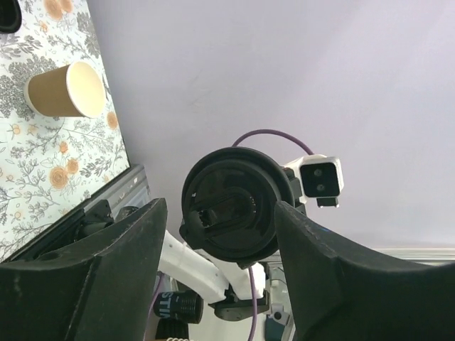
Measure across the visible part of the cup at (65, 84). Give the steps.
Physical size ≈ 7.7 cm
Edges: (65, 66), (65, 116)
Apparent size = 116 − 66 = 50 px
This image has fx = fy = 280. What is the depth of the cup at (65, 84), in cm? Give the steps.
Distance = focal length × physical size ÷ apparent size = 280 × 7.7 ÷ 50 = 43.1 cm
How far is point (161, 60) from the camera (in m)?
0.647
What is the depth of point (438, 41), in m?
0.529
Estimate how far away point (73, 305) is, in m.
0.059
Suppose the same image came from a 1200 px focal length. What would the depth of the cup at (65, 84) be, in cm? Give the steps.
Distance = focal length × physical size ÷ apparent size = 1200 × 7.7 ÷ 50 = 184.8 cm
